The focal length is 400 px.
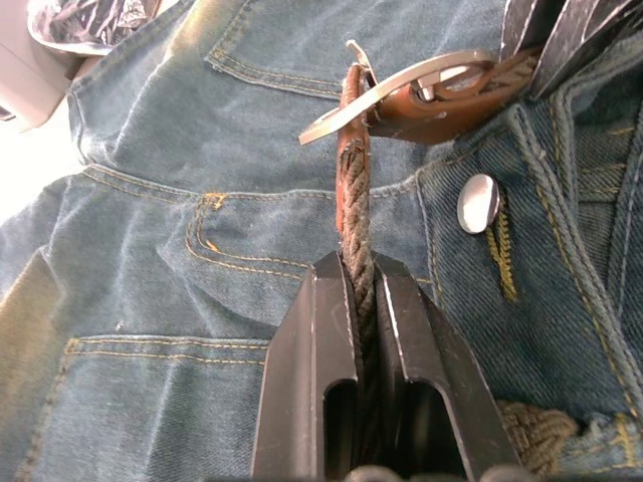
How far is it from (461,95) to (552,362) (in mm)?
67

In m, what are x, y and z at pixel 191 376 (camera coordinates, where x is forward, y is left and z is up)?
(0.156, 0.051, -0.054)

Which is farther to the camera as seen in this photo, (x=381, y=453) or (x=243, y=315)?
(x=243, y=315)

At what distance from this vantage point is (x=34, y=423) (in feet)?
0.63

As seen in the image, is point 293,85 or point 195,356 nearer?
point 195,356

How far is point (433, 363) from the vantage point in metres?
0.06

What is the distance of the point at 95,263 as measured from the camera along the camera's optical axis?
22.6 centimetres

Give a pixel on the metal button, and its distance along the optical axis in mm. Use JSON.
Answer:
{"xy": [476, 201], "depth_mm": 108}

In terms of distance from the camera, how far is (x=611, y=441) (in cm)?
7.7

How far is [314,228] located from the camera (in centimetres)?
15.9

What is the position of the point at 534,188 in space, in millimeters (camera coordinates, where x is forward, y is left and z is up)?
(98, -54, 13)

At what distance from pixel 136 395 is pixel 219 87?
0.18 meters

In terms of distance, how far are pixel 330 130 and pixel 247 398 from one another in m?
0.10

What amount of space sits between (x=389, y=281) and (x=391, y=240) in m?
0.06

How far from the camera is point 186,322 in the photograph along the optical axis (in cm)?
17.1

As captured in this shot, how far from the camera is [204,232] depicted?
0.19 meters

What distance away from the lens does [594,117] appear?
110 mm
